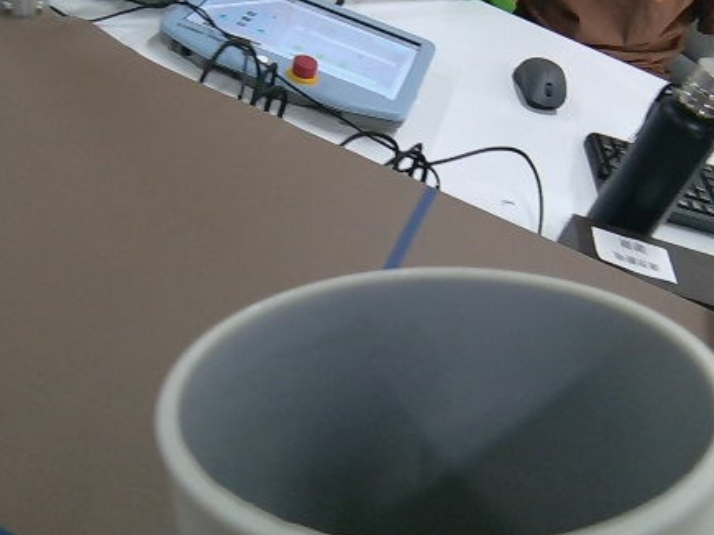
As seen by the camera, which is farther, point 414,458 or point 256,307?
point 414,458

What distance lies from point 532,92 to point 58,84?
63.3 cm

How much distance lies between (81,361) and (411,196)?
0.299 meters

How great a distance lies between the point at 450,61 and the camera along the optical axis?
3.425 feet

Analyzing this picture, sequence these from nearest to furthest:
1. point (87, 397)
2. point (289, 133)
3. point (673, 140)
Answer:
point (87, 397), point (289, 133), point (673, 140)

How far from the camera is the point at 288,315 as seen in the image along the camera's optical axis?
0.169 metres

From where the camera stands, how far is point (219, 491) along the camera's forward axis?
0.406 feet

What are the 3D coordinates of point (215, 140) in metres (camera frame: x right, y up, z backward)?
(-0.112, 0.102, -0.606)

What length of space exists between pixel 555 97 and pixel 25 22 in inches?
25.95

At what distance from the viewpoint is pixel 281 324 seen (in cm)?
16.9

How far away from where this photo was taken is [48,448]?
1.281 feet

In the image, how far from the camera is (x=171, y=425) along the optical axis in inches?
5.52

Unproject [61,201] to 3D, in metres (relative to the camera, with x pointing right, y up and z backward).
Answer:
(-0.198, 0.045, -0.514)

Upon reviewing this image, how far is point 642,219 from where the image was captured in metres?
0.761

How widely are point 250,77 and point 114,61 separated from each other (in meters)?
0.212

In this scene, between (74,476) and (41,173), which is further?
(41,173)

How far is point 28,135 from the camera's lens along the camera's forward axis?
55.0 cm

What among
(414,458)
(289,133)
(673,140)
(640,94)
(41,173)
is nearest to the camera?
(414,458)

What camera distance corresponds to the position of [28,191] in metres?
0.512

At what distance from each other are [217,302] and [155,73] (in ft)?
0.853

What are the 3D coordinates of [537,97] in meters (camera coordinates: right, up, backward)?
(0.242, 0.228, -1.007)

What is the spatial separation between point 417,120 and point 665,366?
0.780 m

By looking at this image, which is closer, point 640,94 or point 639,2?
point 640,94
